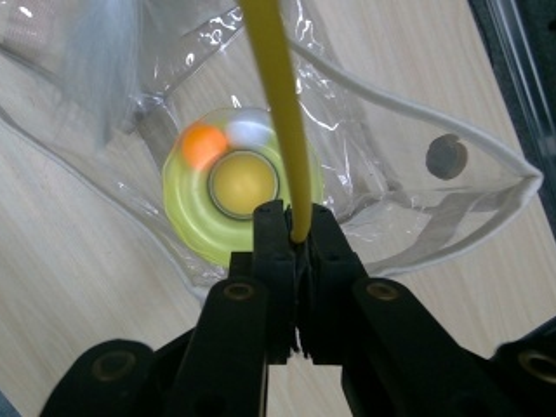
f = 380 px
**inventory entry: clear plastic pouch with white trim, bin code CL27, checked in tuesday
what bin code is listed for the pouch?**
the bin code listed is CL27.

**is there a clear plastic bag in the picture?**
yes, there is

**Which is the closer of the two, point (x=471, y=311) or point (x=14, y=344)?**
Point (x=14, y=344).

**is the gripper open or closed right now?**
closed, or nearly so

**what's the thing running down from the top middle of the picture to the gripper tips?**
it's a long, thin yellow stick or strip.

